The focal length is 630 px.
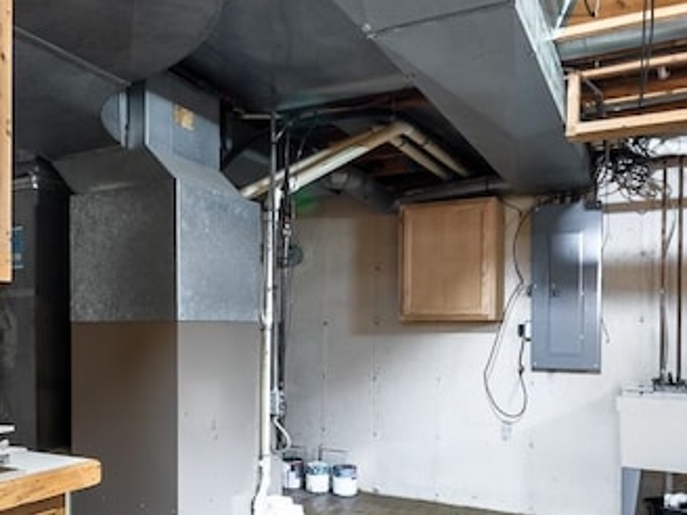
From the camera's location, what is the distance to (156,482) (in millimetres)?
2350

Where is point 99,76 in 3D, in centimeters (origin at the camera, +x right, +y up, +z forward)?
(-84, 61, 218)

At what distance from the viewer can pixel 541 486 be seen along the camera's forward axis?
13.7ft

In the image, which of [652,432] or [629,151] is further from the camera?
[629,151]

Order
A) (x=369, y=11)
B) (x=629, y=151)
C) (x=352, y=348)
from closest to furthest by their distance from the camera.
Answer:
(x=369, y=11), (x=629, y=151), (x=352, y=348)

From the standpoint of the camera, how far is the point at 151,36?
1.97 meters

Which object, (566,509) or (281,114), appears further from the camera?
(566,509)

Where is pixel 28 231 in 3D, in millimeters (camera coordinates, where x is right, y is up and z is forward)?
(-1420, 112, 2750)

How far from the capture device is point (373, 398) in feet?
15.8

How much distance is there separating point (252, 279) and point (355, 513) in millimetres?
2173

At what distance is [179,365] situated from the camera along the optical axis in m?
2.37

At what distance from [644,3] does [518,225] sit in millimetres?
2351

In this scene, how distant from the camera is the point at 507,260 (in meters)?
4.46

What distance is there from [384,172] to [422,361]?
142 centimetres

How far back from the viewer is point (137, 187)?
247 cm

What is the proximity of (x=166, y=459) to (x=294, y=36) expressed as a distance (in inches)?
66.0

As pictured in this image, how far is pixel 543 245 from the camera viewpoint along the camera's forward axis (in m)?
4.28

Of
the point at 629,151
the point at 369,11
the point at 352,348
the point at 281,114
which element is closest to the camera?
the point at 369,11

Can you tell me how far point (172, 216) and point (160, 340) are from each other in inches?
19.0

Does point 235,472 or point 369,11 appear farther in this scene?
point 235,472

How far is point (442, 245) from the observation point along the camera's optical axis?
444 cm

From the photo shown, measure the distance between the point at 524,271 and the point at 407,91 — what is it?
1781 mm

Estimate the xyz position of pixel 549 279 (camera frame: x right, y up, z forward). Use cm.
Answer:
(135, -16, 424)
